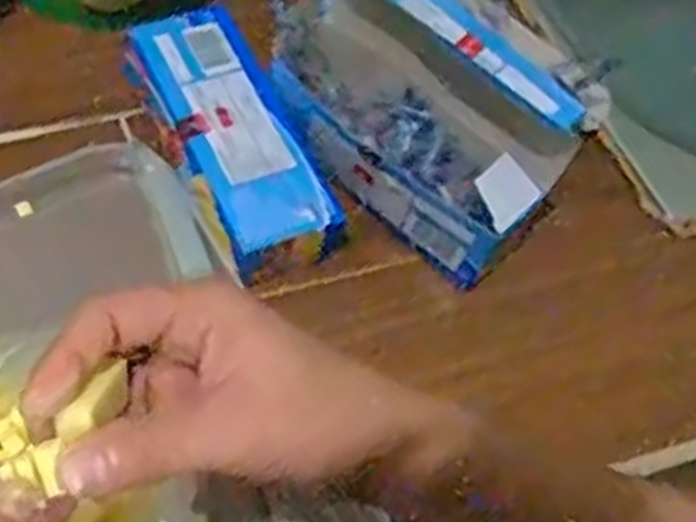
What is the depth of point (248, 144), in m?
0.57
